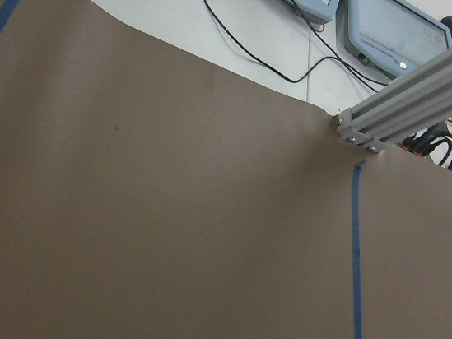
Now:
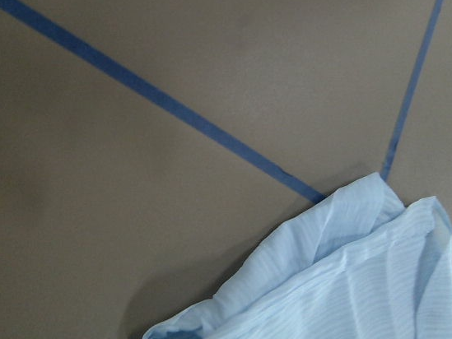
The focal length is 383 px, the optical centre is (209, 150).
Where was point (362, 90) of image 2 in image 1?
out of view
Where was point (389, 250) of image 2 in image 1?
out of view
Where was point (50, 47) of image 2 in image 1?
out of view
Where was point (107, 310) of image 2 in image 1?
out of view
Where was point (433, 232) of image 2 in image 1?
out of view
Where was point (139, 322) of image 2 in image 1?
out of view
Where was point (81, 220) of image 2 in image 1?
out of view
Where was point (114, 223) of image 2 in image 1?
out of view
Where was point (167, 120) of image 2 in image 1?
out of view
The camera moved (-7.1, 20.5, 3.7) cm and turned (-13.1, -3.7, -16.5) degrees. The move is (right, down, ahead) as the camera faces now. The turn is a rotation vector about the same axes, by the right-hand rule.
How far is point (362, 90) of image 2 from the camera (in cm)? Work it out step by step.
In image 1: out of view, so can't triangulate
Depth by eye ≈ 32.3 cm
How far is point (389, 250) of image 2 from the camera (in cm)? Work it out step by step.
In image 1: out of view, so can't triangulate
Depth by eye ≈ 32.3 cm
